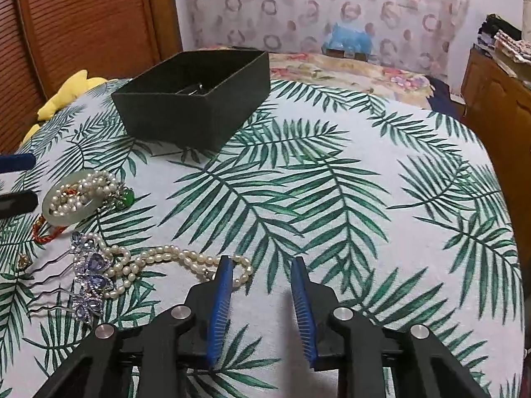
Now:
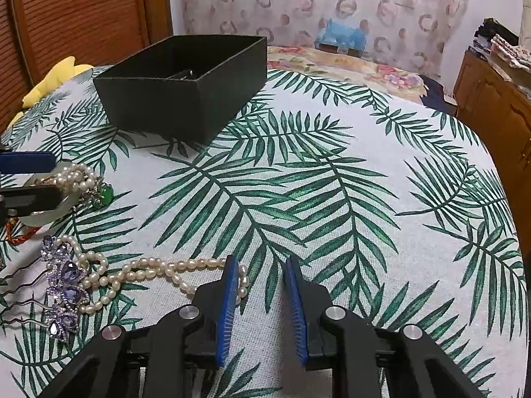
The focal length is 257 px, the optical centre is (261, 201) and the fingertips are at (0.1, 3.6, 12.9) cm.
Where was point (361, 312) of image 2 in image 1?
[352, 293]
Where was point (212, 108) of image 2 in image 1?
[220, 119]
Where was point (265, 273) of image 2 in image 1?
[267, 260]
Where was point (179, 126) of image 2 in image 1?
[189, 135]
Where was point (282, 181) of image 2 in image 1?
[284, 182]
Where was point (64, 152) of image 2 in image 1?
[86, 161]
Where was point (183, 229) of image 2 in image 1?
[196, 225]
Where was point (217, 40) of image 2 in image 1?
[223, 55]
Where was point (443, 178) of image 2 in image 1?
[435, 174]
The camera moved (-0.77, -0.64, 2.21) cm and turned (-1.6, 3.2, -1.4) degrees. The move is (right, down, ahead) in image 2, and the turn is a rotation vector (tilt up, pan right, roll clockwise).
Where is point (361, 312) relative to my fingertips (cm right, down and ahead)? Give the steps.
Match in image 1: (352, 293)
Lens distortion: too large to triangulate
Depth ≈ 11.3 cm
Right of the camera ≈ 5.0 cm
Down from the camera ≈ 5.6 cm
From the fingertips = (right, down, depth) - fingertips = (5.0, 5.6, 11.3) - (0.1, 3.6, 12.9) = (4.9, 2.0, -1.6) cm
Would the fingertips close on that exact spot? maybe
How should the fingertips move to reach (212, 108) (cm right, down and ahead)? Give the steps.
Match in image 1: (220, 119)
Lens distortion: small
Without the rotation = (220, 119) rotated by (1.6, -3.2, 1.4) degrees = (207, 109)
Shift in x = 207 - 212 = -5 px, too small to triangulate
Depth ≈ 18.1 cm
Right of the camera ≈ -3.7 cm
Down from the camera ≈ -7.0 cm
From the fingertips = (right, down, depth) - fingertips = (-3.7, -7.0, 18.1) - (0.1, 3.6, 12.9) = (-3.8, -10.6, 5.2) cm
Would the fingertips close on that exact spot? no
